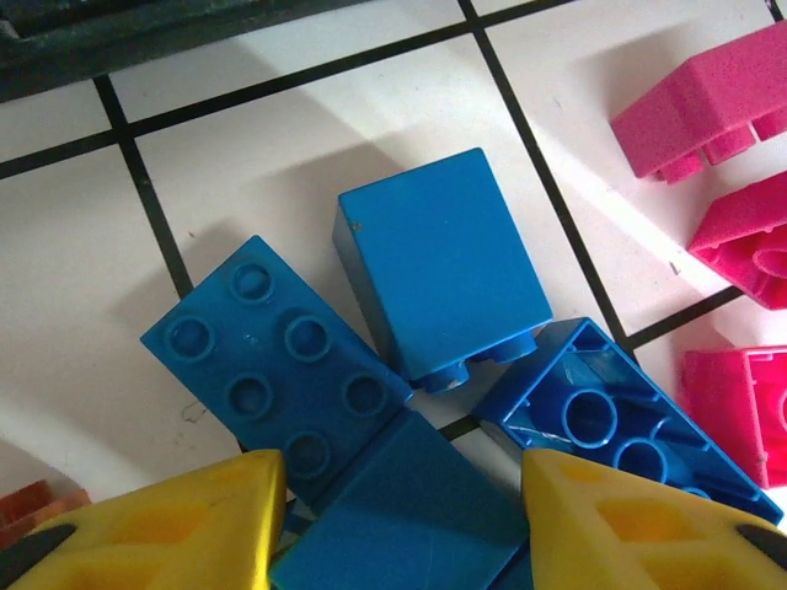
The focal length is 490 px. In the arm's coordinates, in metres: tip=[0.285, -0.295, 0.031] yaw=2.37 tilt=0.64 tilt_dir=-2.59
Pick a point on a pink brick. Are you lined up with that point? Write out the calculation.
Pink brick: pixel (728, 91)
Where the gripper would land if it went straight down: (398, 474)
Offset right in the picture ~ 0.076 m
Offset up in the picture ~ 0.084 m
Picture right, in the arm's axes = (cos(yaw), sin(yaw)) = (cos(2.37), sin(2.37)) = (-0.717, 0.697)
Picture up, in the arm's axes = (-sin(yaw), cos(yaw)) = (-0.697, -0.717)
Move = offset right * picture right + offset up * picture up = 0.076 * (-0.717, 0.697) + 0.084 * (-0.697, -0.717) = (-0.113, -0.007) m
New position = tip + move = (0.285, -0.295) + (-0.113, -0.007) = (0.172, -0.302) m
Length of the move = sqrt((-0.113)**2 + (-0.007)**2) = 0.113 m
Lined up (within 0.02 m)? 0.113 >= 0.02, so no
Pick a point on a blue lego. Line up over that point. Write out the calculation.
Blue lego: pixel (446, 285)
Where the gripper would land if it went straight down: (398, 474)
Offset right in the picture ~ 0.008 m
Offset up in the picture ~ 0.036 m
Picture right, in the arm's axes = (cos(yaw), sin(yaw)) = (cos(2.37), sin(2.37)) = (-0.717, 0.697)
Picture up, in the arm's axes = (-sin(yaw), cos(yaw)) = (-0.697, -0.717)
Move = offset right * picture right + offset up * picture up = 0.008 * (-0.717, 0.697) + 0.036 * (-0.697, -0.717) = (-0.031, -0.020) m
New position = tip + move = (0.285, -0.295) + (-0.031, -0.020) = (0.254, -0.315) m
Length of the move = sqrt((-0.031)**2 + (-0.020)**2) = 0.037 m
Lined up before moving (within 0.02 m)? 0.037 >= 0.02, so no
